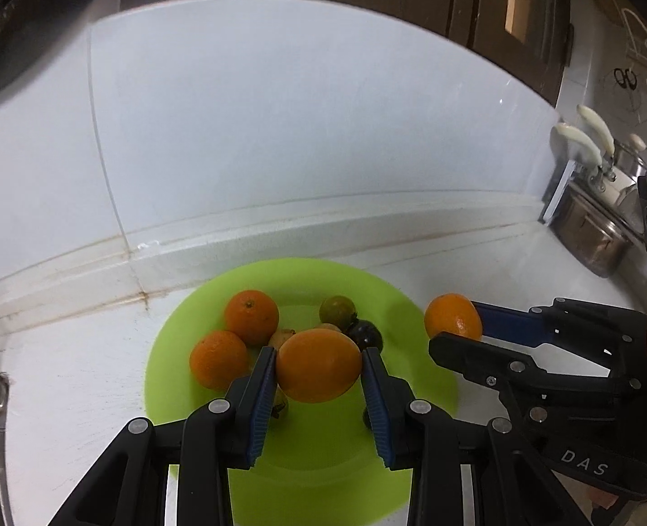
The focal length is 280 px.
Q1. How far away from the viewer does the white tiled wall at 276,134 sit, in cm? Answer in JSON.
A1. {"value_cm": 20.6}

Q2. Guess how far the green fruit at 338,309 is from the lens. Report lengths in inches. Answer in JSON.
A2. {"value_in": 8.1}

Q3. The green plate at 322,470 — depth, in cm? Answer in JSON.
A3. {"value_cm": 13.3}

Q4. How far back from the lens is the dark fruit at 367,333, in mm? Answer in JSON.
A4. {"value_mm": 188}

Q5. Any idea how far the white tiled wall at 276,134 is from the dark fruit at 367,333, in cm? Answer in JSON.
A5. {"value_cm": 16.8}

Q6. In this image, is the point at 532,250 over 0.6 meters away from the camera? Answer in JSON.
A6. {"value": false}

